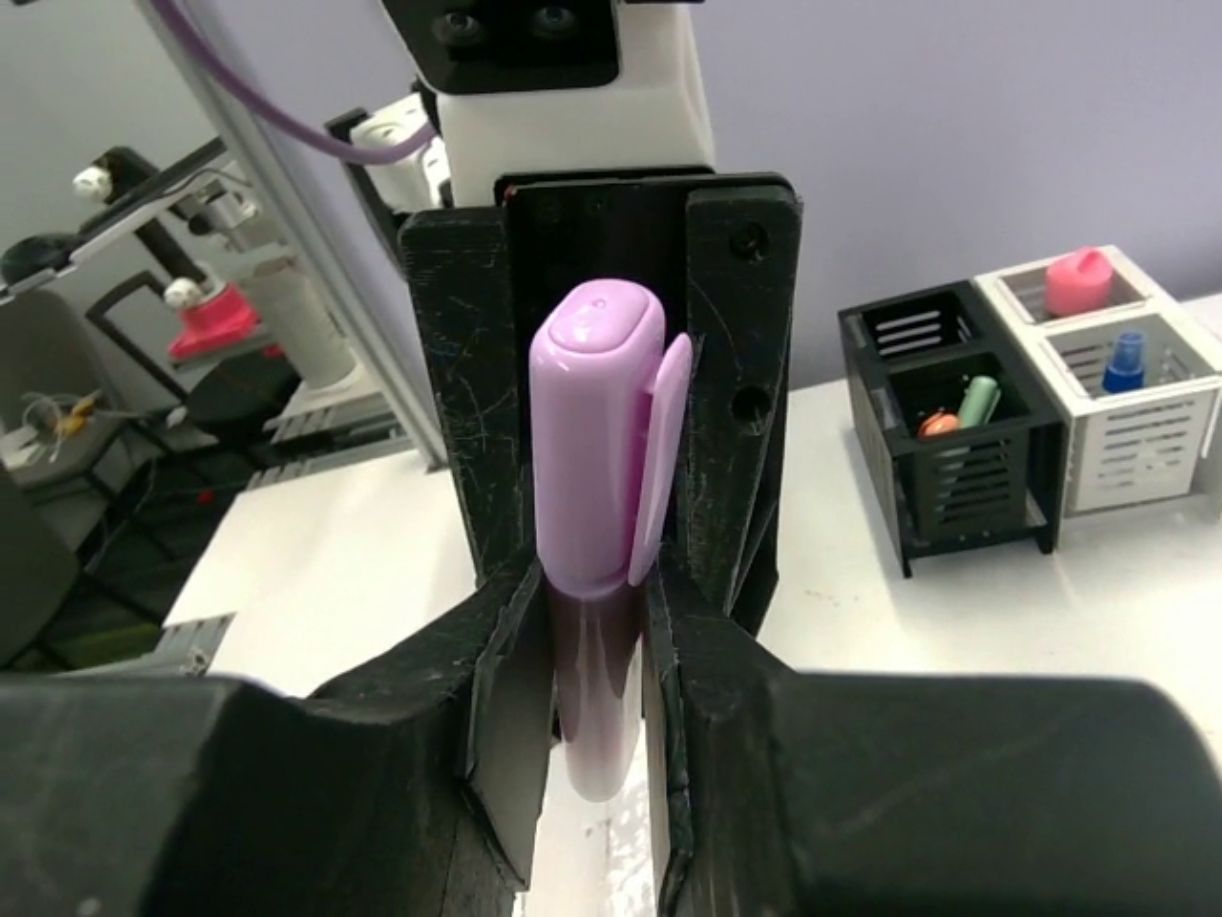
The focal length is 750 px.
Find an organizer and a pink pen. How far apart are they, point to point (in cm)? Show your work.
Organizer: pixel (965, 488), depth ≈ 52.2 cm
Pink pen: pixel (608, 386), depth ≈ 9.3 cm
Difference across the image ≈ 24.1 cm
Depth difference = 52.2 - 9.3 = 42.9 cm
Distance = sqrt(difference across the image^2 + depth difference^2) = sqrt(24.1^2 + 42.9^2) = 49.2 cm
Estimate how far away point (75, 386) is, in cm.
234.6
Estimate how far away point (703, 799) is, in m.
0.031
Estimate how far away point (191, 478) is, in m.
2.723
